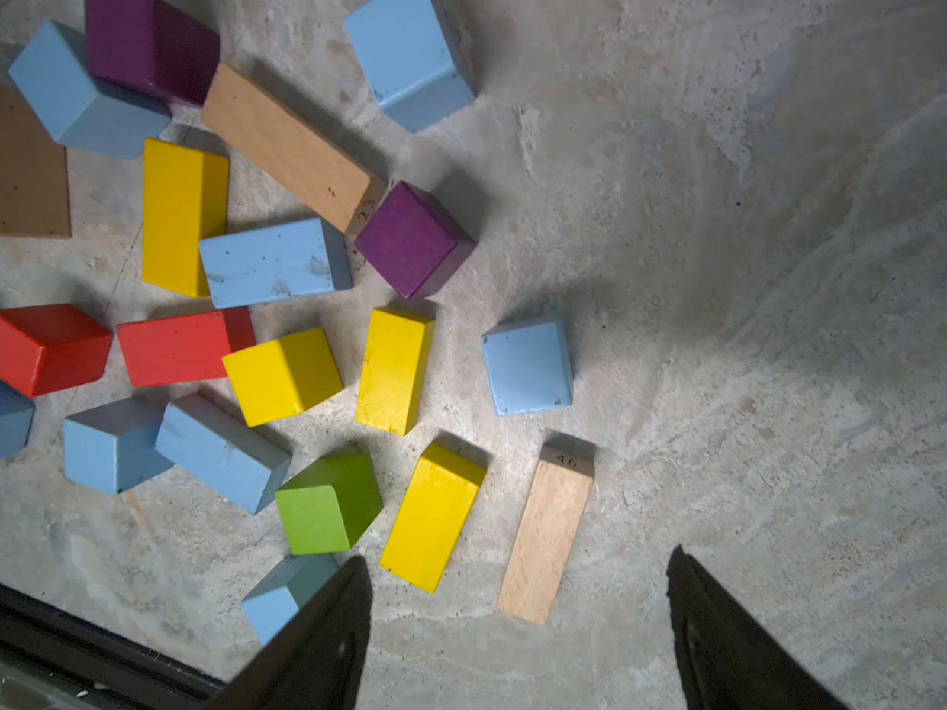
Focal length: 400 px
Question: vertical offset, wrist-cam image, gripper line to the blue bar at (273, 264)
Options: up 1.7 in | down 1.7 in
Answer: up 1.7 in

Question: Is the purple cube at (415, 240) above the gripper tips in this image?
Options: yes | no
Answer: yes

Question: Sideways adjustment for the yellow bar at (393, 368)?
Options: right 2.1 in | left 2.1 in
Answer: left 2.1 in

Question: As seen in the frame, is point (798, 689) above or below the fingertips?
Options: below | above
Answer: below

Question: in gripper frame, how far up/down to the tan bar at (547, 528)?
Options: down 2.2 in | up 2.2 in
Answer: down 2.2 in

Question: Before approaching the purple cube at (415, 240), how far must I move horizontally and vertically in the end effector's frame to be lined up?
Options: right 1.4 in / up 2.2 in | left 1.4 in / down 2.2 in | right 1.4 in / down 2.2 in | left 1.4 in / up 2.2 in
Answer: left 1.4 in / up 2.2 in

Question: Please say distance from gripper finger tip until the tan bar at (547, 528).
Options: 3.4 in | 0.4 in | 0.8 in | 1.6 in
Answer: 3.4 in

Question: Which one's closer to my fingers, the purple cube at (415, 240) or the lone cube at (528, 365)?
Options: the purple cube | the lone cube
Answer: the lone cube

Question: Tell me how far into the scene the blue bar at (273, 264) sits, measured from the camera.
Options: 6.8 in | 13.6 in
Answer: 6.8 in

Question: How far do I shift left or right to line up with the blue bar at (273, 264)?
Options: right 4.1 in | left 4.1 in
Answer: left 4.1 in

